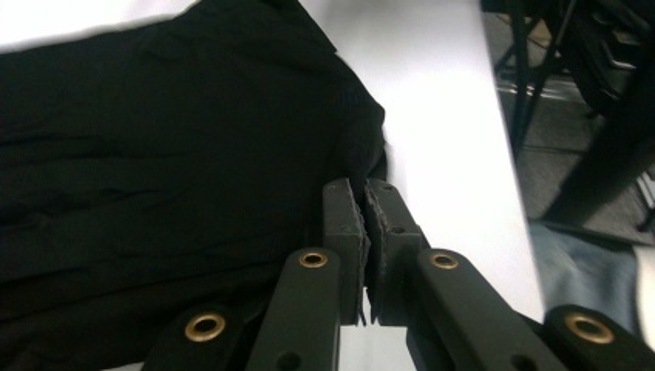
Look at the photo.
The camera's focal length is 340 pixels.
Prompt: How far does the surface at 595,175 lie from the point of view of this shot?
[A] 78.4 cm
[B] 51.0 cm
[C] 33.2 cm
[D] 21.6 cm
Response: [C]

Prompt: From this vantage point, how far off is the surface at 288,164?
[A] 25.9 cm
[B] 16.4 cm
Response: [B]

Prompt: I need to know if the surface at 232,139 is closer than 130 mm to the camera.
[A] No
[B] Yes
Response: [A]

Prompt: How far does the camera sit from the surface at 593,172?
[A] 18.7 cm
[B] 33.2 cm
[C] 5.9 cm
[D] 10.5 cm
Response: [B]

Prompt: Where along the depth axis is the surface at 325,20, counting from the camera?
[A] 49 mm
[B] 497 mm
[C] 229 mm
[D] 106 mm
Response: [C]

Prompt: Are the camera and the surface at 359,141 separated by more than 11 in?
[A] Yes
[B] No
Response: [B]

